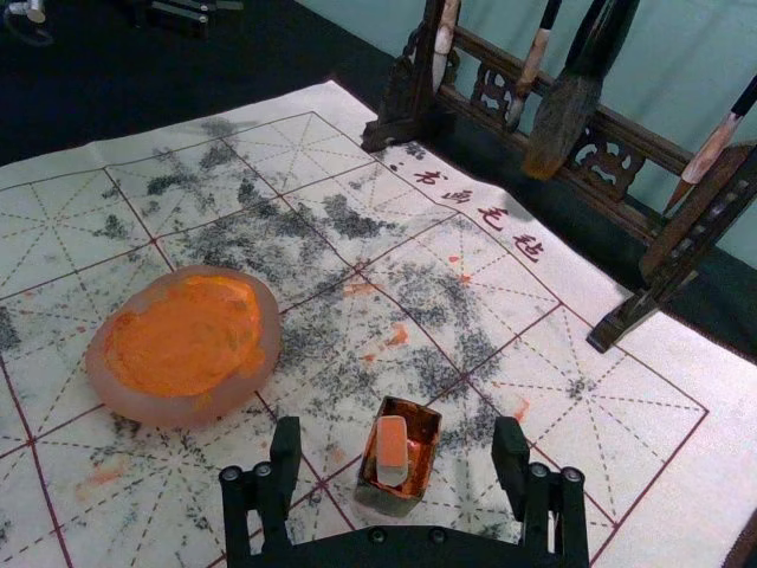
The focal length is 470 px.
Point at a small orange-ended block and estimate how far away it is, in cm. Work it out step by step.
Pixel: (390, 426)
Opposite edges: (392, 415), (392, 485)
Span in pixels = 485 − 415 = 70 px
Physical span ≈ 2.3 cm
Distance = focal length × physical span ÷ span in pixels = 470 × 2.3 ÷ 70 = 15.4 cm
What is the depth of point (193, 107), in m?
0.437
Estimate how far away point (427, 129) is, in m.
0.435
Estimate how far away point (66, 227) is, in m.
0.313
